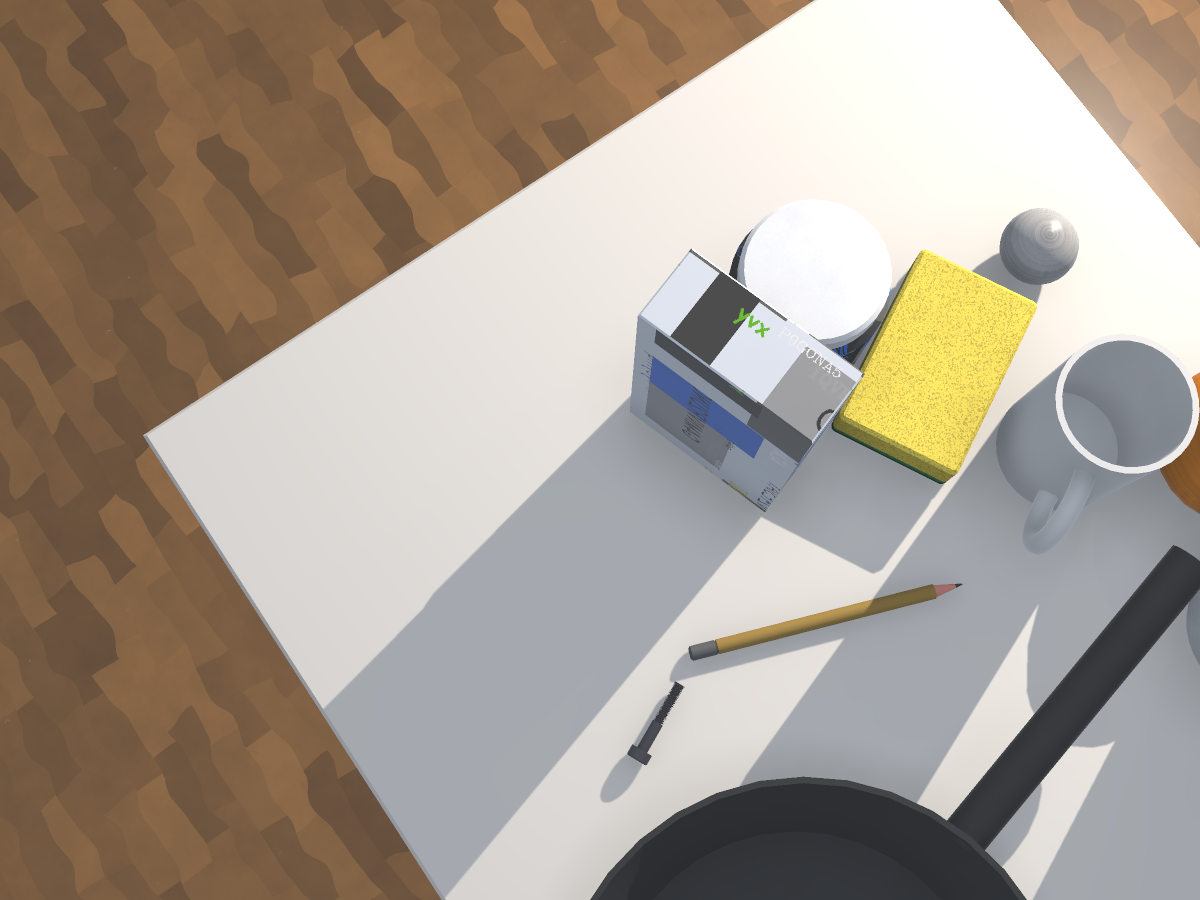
Checking: how far is the sponge at (935, 367) from my camera right now? Measure in inches. No need to be exact. Leave out the unit.
=> 29
Compute the depth difference, the pen at (818, 620) minus the box at (734, 379). Measure in inches. No need to be exact. Leave out the unit.
=> 6
Tell me the distance between the camera and the bolt at (654, 727). Measure in inches. No need to be exact. Leave out the unit.
=> 29
